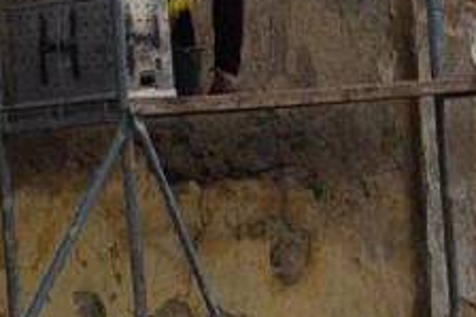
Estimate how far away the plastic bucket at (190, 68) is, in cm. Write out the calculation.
Edges: (188, 45), (189, 98)
True size ≈ 21.9 cm
Apparent size = √((189 - 188)² + (98 - 45)²) = 53 px
Focal length ≈ 2710 px
Distance = focal length · true size / apparent size = 2710 · 21.9 / 53 = 1119.8 cm
